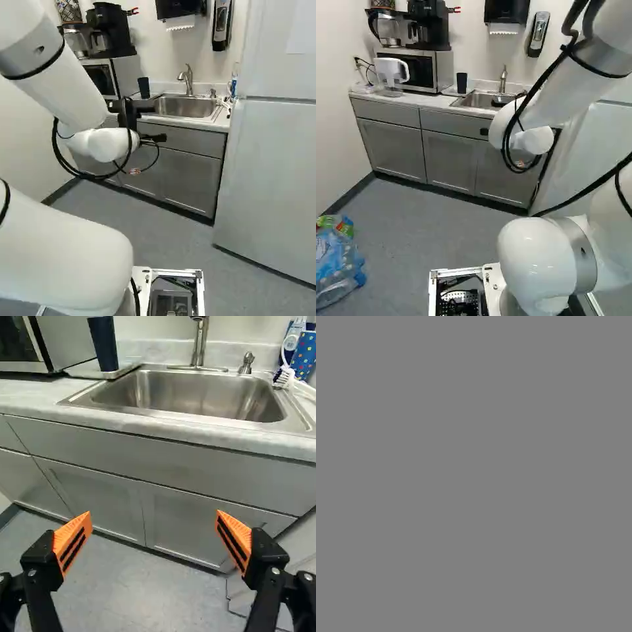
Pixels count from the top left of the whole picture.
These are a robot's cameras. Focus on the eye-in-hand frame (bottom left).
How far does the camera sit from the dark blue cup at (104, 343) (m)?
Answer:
0.553
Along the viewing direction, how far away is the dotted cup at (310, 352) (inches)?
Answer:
20.5
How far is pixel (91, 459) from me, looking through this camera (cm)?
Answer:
50.6
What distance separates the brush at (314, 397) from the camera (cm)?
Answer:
42.9
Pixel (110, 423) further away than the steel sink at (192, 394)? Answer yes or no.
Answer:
no
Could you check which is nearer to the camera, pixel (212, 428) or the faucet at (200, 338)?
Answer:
pixel (212, 428)
